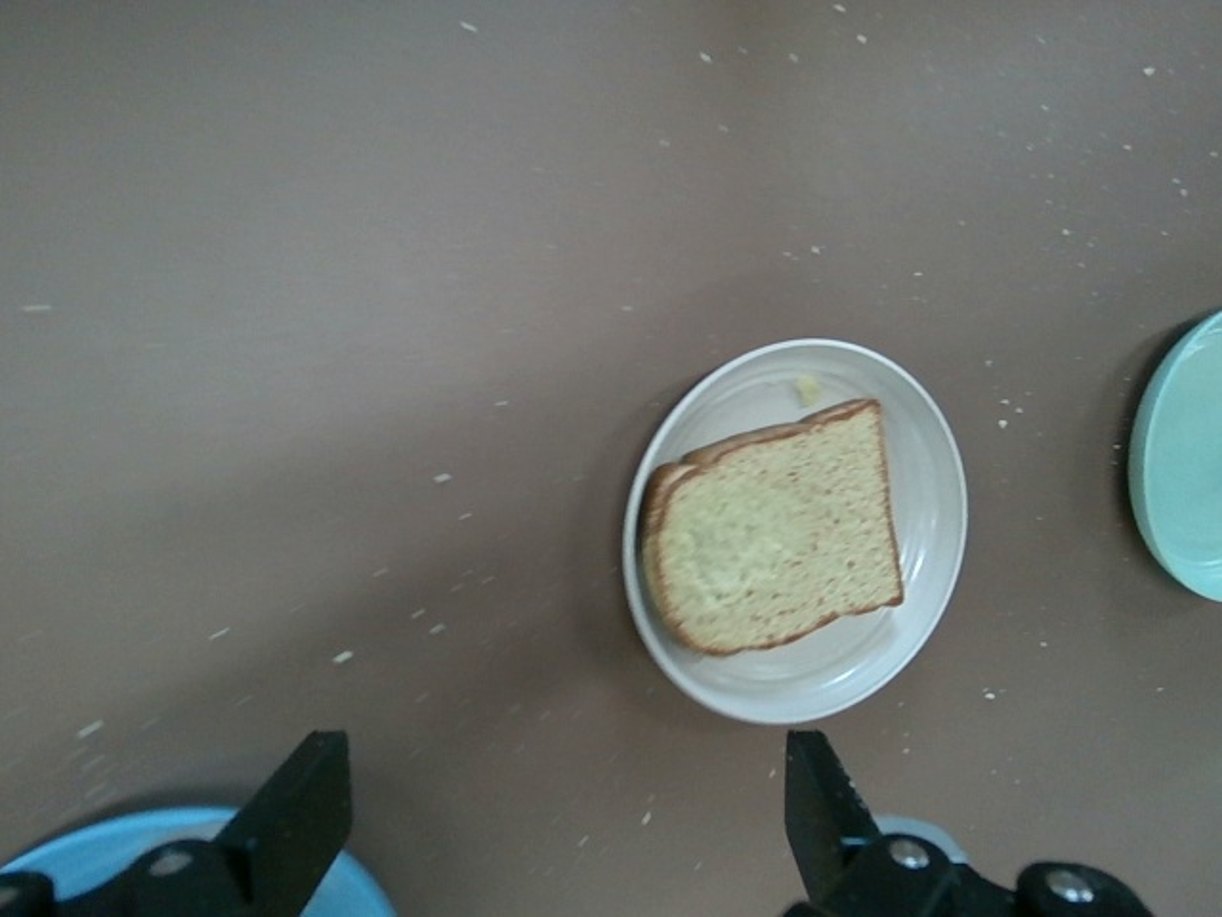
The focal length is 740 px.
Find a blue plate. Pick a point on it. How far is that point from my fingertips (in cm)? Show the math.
Where the fingertips would meet: at (570, 746), depth ≈ 16.4 cm
Blue plate: at (1177, 430), depth ≈ 47.0 cm
Forward = object depth − fingertip depth = 47.0 − 16.4 = 30.6 cm
Right of the fingertips ≈ 36.9 cm
Down from the fingertips ≈ -8.5 cm
Straight-line distance = √(forward² + right² + down²) = √(30.6² + 36.9² + (-8.5)²) = 48.7 cm
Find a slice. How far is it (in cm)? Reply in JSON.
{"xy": [770, 526], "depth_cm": 37.4}
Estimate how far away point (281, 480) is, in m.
0.319
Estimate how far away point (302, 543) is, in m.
0.324
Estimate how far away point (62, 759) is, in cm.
30.4
